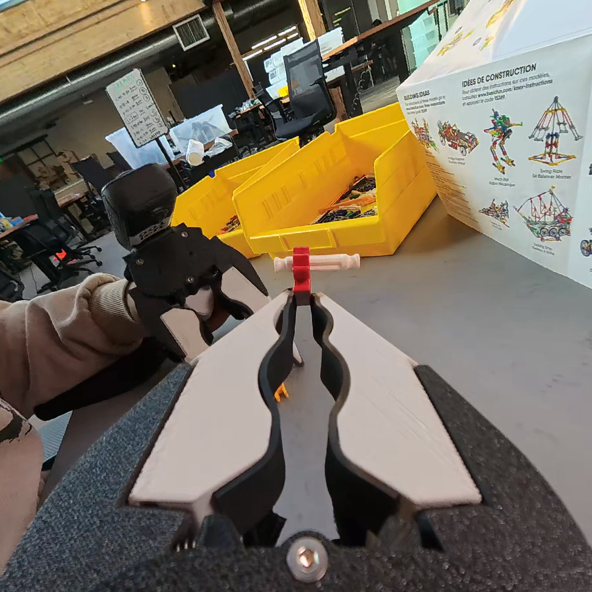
* **proximity winner the point at (328, 203) vs the point at (431, 241):** point at (431, 241)
* **the point at (410, 212) to the point at (505, 91) straight line (metres):** 0.16
* **camera range to the point at (250, 170) (metres):** 0.78
* **point-to-point distance the point at (328, 203)–the point at (143, 467) (metres):** 0.58
